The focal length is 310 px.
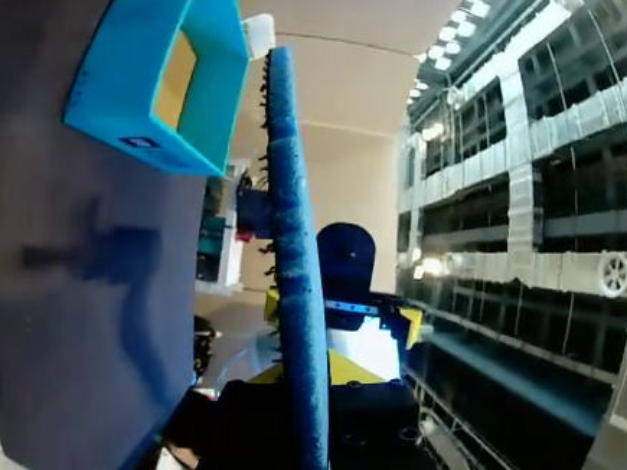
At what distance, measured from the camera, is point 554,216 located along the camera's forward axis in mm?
4038

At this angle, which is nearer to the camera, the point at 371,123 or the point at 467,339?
the point at 371,123

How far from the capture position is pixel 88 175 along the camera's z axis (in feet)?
1.126

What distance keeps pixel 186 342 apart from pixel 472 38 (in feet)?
24.576

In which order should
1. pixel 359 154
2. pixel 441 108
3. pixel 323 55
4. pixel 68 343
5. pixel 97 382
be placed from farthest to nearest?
1. pixel 441 108
2. pixel 359 154
3. pixel 323 55
4. pixel 97 382
5. pixel 68 343

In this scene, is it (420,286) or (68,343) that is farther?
(420,286)

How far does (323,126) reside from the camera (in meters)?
2.651

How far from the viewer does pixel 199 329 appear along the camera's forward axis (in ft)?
5.224

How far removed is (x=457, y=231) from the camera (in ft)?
21.467

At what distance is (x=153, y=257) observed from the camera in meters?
0.606

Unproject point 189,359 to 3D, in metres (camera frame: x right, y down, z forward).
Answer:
(-0.412, 0.412, 0.893)

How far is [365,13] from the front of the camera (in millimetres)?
1693

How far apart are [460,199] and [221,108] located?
691.2cm

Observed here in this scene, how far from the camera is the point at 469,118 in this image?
599.4 cm

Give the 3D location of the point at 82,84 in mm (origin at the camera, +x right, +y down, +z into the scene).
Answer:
(-287, -186, 262)

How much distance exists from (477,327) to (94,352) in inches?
263.07

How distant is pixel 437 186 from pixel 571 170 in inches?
136.42

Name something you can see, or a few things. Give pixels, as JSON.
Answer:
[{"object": "insole", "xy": [296, 257]}]
